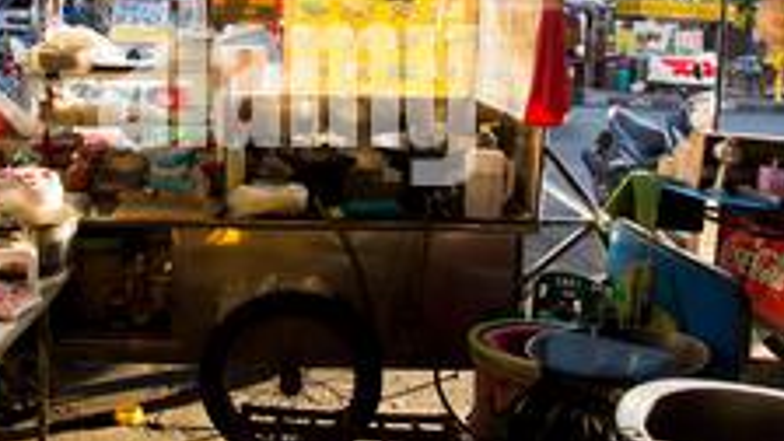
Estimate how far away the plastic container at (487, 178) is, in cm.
463.3
